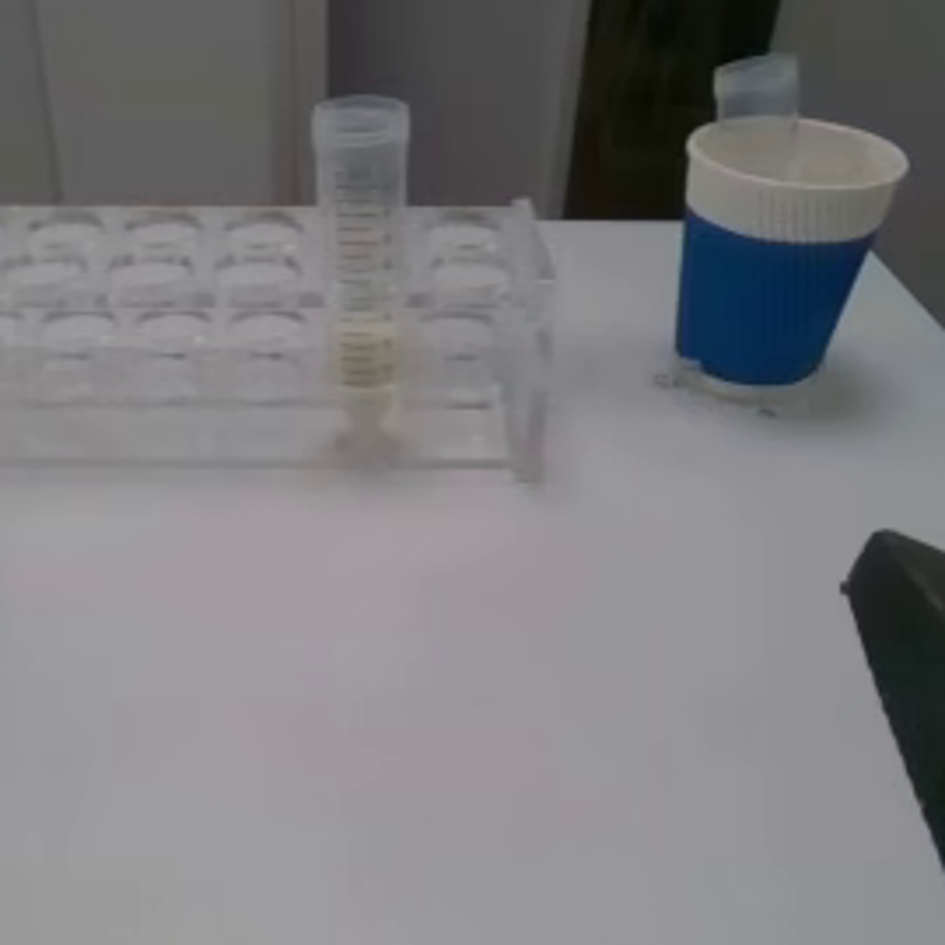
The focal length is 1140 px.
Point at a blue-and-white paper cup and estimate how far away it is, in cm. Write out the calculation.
Location: (771, 229)
Edge pixels: (781, 398), (798, 119)
Apparent span = sqrt((798 - 781)^2 + (398 - 119)^2) = 280 px
Real span: about 10.7 cm
Distance from the camera = focal length * real span / apparent span = 1140 * 10.7 / 280 = 43.6 cm
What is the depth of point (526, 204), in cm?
42.3
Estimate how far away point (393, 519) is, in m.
0.394
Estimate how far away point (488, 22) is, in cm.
114.8
